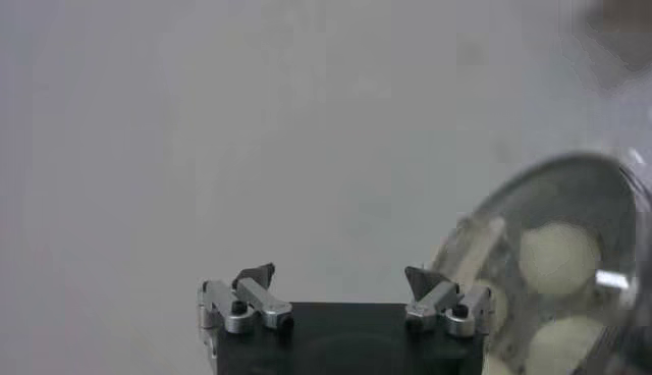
Is the point at 129,263 more distant from the camera than 80 centimetres?
Answer:
no
I'm wondering how far the point at 392,281 is from the point at 235,58. Reply in plain English.
Answer:
Around 54.0 centimetres.
Determine whether the point at 220,214 is positioned at a distance of less than 30 centimetres from the camera.
Answer:
no
For this image, determine the depth of the point at 91,334. Reply in plain English.
Answer:
Somewhere near 57.5 centimetres.
Roughly how far is the point at 91,334 from the point at 220,214 in the actual scene? Reply in plain English.
Answer:
About 29.7 centimetres apart.
